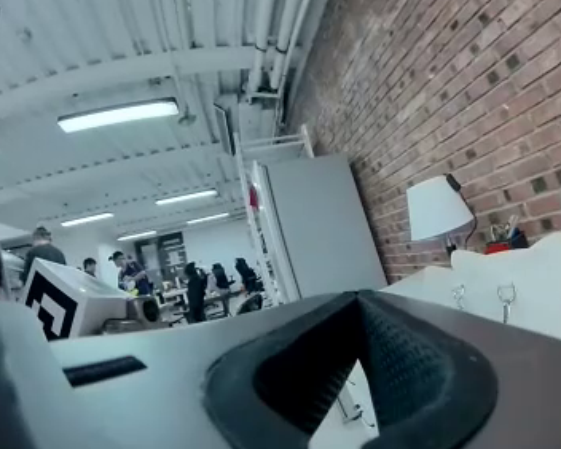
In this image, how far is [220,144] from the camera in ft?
12.24

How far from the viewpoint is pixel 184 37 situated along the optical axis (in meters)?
1.74

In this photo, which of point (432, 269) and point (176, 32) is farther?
point (176, 32)

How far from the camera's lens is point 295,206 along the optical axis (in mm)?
1302

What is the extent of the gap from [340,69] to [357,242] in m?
1.09

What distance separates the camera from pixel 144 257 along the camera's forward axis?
4.42 m

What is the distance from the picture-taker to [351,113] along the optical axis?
1315mm

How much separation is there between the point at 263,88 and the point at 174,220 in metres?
3.06

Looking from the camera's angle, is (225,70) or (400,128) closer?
(400,128)

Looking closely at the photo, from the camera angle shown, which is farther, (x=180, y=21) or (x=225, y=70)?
(x=225, y=70)

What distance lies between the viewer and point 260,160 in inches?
82.09

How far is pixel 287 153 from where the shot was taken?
209.5cm

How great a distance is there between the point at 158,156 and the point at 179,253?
5.559 feet

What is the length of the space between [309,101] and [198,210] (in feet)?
10.37

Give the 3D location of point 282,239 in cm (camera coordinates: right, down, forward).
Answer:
(1.1, 7.8, 127.2)

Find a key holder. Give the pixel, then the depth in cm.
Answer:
(531, 268), 17.3 cm

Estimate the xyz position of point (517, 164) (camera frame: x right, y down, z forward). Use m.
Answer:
(0.661, -0.146, 0.453)

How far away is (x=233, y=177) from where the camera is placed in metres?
4.54
